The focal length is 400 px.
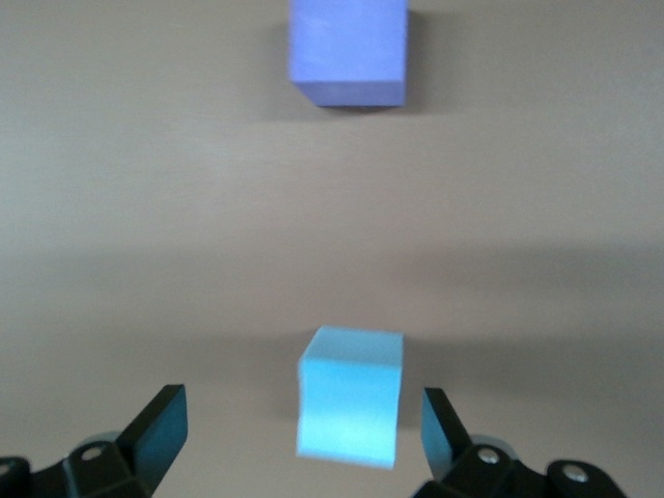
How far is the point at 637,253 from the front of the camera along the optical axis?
25.3cm

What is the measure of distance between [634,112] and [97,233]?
1.250 ft

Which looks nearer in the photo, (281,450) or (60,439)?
(281,450)

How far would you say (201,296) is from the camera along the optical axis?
0.996ft

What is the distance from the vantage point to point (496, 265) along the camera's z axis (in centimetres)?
26.7

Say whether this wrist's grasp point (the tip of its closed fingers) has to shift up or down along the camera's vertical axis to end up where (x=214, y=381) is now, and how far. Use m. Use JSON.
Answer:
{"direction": "down", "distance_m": 0.042}

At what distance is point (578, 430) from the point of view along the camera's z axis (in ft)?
0.895

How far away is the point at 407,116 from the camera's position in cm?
26.4

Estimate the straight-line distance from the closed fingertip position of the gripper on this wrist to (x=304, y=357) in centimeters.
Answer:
7.4

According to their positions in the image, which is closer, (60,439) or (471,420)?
(471,420)

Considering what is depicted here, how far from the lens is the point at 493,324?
0.894 ft

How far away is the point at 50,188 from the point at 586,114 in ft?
1.267

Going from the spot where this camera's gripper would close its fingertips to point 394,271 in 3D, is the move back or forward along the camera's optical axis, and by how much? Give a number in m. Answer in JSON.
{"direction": "forward", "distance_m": 0.115}

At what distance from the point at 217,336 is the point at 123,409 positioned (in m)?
0.109

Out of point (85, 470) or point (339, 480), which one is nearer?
point (85, 470)

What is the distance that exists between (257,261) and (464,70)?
19.0cm

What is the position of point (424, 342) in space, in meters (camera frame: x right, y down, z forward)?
(0.063, 0.065, 0.282)

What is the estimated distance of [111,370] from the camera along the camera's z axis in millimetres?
325

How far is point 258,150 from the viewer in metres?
0.282

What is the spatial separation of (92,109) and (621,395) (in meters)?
0.425

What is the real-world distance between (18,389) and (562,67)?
48.3 cm

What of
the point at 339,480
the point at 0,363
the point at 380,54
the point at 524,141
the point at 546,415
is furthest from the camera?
the point at 0,363

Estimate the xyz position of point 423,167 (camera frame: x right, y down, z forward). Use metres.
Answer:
(0.059, -0.055, 0.266)

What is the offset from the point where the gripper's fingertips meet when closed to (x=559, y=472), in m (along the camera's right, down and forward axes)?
(0.066, -0.005, -0.066)

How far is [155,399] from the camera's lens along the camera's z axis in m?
0.136

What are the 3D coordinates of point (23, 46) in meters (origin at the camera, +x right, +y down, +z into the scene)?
(-0.234, -0.154, 0.300)

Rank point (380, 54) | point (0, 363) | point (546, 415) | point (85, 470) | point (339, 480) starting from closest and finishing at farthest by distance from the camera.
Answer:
1. point (85, 470)
2. point (380, 54)
3. point (546, 415)
4. point (339, 480)
5. point (0, 363)
